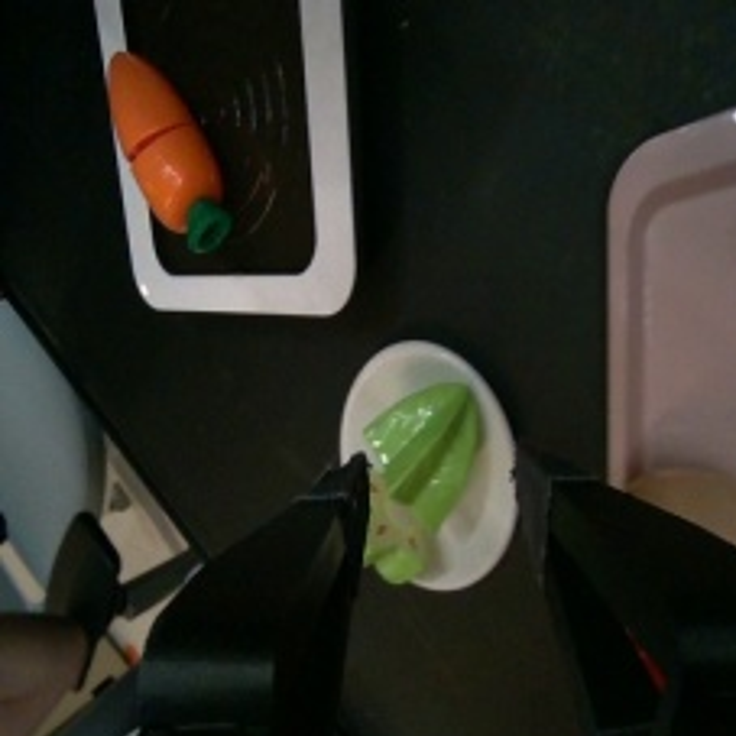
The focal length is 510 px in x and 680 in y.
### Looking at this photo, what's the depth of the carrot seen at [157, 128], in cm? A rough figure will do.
22 centimeters

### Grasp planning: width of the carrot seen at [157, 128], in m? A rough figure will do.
0.03 meters

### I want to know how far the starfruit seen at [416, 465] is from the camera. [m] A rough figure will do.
0.22 meters

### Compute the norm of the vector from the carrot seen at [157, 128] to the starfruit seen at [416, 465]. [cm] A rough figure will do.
16 centimeters

